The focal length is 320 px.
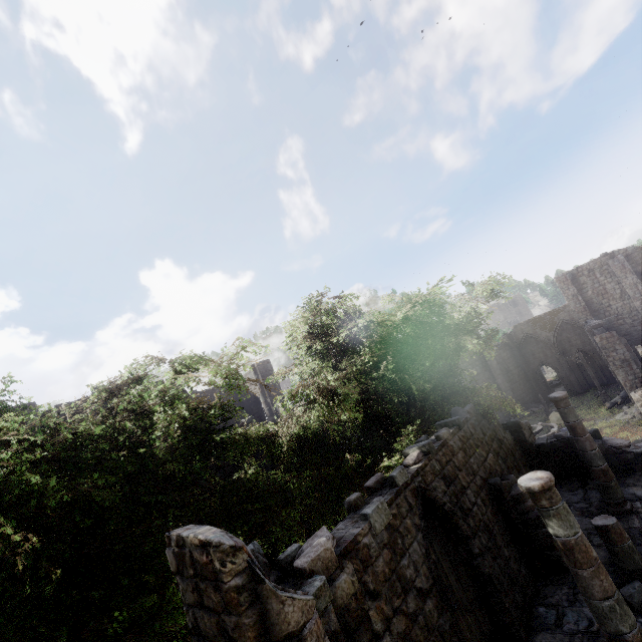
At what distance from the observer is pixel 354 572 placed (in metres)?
5.12

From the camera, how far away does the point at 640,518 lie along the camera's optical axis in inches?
391

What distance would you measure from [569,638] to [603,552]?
10.9ft

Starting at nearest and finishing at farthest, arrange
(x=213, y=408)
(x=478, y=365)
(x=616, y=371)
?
(x=213, y=408)
(x=616, y=371)
(x=478, y=365)

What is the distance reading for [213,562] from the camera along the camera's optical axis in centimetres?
368

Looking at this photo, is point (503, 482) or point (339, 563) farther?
point (503, 482)

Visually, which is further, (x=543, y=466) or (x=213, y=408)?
(x=543, y=466)

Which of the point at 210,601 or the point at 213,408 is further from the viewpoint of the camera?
the point at 213,408

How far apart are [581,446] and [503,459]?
252 centimetres

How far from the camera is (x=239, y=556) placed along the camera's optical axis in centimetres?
375

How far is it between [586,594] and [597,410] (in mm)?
27772

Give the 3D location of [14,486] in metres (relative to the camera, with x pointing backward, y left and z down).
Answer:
(-5.16, 4.93, 2.65)

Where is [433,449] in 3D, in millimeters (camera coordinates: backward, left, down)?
(-8680, -3051, 3485)

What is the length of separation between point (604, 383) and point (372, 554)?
1743 inches

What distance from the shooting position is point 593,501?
37.9 feet

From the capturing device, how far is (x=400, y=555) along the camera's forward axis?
6047 millimetres

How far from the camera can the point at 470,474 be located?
9.48 metres

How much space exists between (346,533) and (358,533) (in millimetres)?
252

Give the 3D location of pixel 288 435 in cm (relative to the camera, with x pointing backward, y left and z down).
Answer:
(-1352, 137, 484)

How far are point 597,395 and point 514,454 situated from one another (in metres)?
26.6

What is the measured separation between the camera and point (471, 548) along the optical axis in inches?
306

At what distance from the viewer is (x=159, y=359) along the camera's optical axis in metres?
10.1

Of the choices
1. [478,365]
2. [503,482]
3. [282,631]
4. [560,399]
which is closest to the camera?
[282,631]
